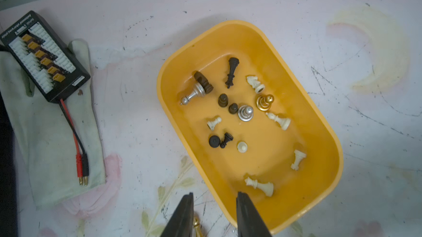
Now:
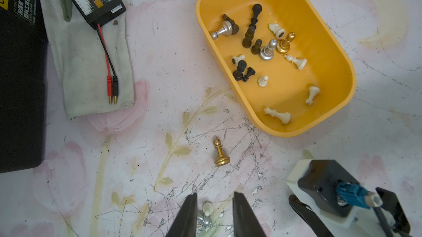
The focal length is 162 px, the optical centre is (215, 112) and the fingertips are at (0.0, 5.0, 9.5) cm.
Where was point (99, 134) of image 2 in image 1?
[73, 217]
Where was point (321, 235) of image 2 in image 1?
out of view
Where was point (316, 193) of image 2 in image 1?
out of view
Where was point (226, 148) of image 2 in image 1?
[206, 225]
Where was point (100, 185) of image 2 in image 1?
out of view
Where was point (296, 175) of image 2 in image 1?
out of view
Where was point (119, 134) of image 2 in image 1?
[94, 216]
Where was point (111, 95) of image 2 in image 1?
[81, 175]
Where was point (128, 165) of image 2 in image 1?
out of view
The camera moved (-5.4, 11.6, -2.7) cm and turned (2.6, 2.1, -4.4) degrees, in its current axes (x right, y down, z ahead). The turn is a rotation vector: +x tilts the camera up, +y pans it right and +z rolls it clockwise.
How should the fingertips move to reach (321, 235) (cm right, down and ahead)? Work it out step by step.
In image 1: out of view, so can't triangulate
Estimated depth ≈ 17.2 cm
Right of the camera ≈ 11.3 cm
Down from the camera ≈ 12.4 cm
From the fingertips = (right, down, depth) - fingertips = (11.3, 12.4, 17.2) - (0.0, 5.0, 9.5) = (11.3, 7.4, 7.7) cm
Would closing now pinch that exact spot? no
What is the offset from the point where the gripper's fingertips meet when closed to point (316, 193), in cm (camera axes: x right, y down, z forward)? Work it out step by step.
In image 1: out of view, so can't triangulate
Estimated depth ≈ 12.9 cm
Right of the camera ≈ 8.0 cm
Down from the camera ≈ 6.1 cm
From the fingertips = (right, down, depth) - fingertips = (8.0, 6.1, 12.9) - (0.0, 5.0, 9.5) = (8.0, 1.1, 3.4) cm
Would closing now pinch that exact spot? no
